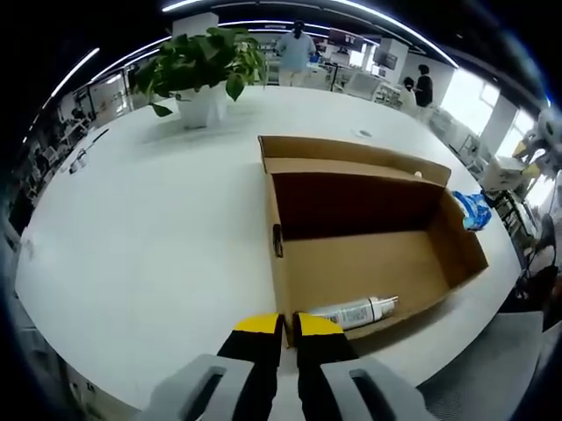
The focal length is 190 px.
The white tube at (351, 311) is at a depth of 0.164 m.
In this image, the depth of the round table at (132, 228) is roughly 0.221 m.
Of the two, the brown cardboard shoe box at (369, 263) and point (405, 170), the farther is point (405, 170).
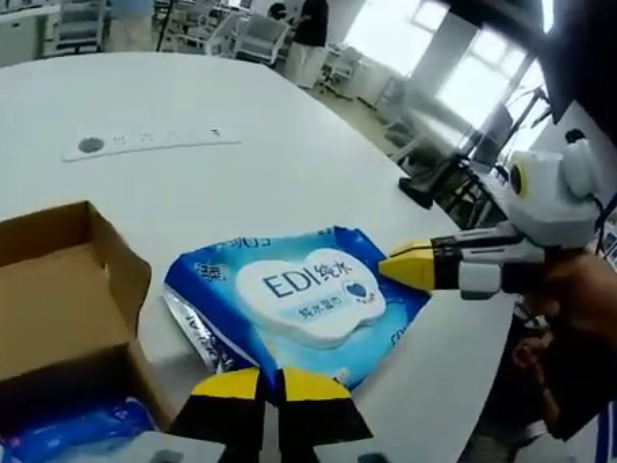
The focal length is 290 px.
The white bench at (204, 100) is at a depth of 0.537 m.
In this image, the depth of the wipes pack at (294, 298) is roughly 0.161 m.
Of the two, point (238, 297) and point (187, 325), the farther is point (187, 325).
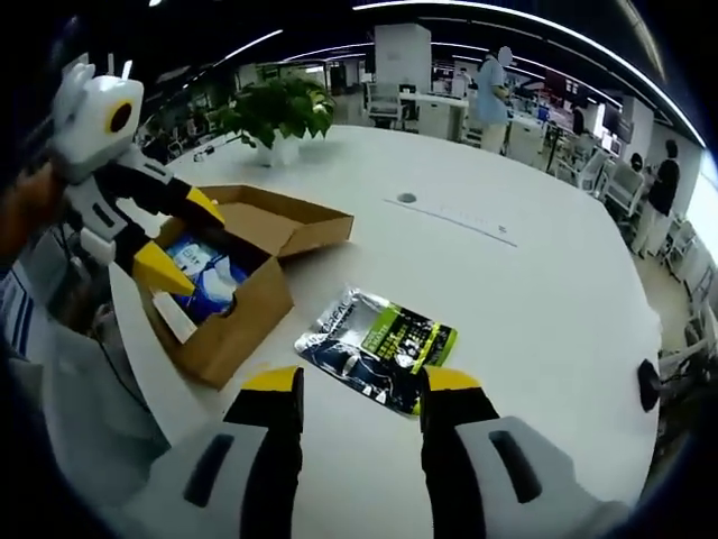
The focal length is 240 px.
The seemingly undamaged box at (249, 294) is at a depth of 0.225 m.
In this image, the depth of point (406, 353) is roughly 0.251 m.
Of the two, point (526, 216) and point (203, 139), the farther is point (203, 139).
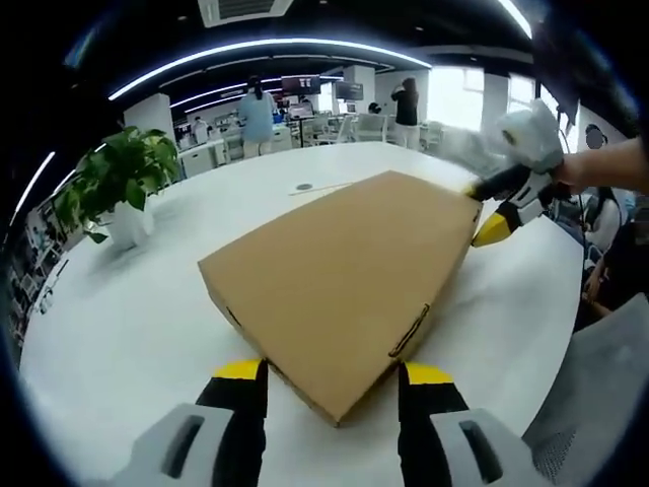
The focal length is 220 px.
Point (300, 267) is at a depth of 0.135 m.
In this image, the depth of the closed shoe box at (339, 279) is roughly 0.126 m.
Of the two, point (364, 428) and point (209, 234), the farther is point (209, 234).
